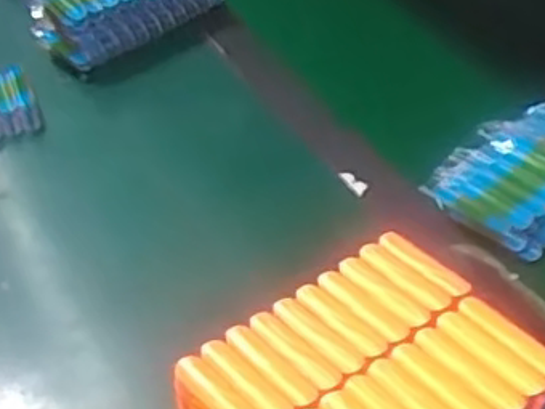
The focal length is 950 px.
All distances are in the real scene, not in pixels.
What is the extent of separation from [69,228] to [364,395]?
406 millimetres

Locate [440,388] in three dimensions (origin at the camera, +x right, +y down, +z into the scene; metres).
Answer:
(0.081, 0.089, 0.451)

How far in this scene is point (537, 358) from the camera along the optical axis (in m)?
0.46

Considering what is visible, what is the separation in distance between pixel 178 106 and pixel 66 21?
0.12 meters

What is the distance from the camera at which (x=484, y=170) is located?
687 mm

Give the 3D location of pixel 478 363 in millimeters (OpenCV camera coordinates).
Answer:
(101, 78, 460)

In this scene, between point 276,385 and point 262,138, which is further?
point 262,138

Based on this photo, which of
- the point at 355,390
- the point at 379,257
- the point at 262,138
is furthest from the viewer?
the point at 262,138

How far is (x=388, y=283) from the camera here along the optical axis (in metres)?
0.51

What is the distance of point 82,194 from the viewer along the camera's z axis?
788mm

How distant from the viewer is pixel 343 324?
49.3cm

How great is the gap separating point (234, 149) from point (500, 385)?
0.38 m

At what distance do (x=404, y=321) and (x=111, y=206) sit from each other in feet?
1.20

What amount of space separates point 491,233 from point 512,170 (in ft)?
0.20

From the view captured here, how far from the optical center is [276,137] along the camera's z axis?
0.76m

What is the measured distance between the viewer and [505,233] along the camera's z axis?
0.64 m

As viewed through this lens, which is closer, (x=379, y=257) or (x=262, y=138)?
(x=379, y=257)

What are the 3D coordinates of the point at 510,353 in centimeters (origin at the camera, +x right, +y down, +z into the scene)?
(11.7, 7.4, 46.0)

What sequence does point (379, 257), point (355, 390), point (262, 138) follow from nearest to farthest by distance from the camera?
point (355, 390), point (379, 257), point (262, 138)

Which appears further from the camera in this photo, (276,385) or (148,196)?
(148,196)

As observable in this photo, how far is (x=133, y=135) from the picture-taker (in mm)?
794

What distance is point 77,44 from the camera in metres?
0.83

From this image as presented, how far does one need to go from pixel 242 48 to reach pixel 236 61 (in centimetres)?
1.4
